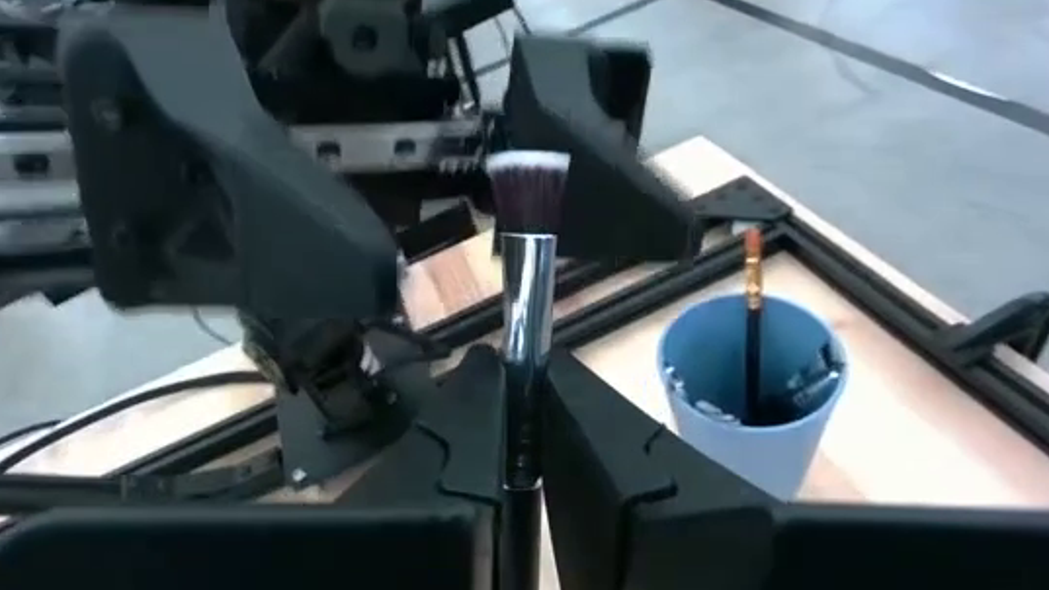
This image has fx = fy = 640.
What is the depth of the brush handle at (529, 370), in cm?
9.7
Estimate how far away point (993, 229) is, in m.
1.532
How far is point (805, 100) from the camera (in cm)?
210.4
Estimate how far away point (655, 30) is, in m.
2.741
